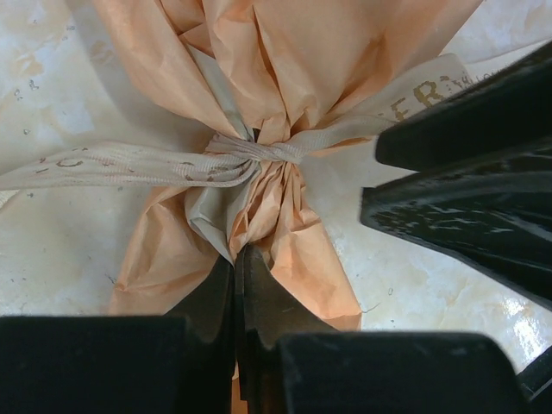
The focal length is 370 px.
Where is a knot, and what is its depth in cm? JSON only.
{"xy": [247, 150], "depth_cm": 13.4}
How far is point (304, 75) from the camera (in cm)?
12.2
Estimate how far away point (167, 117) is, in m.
0.164
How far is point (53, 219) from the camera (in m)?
0.156
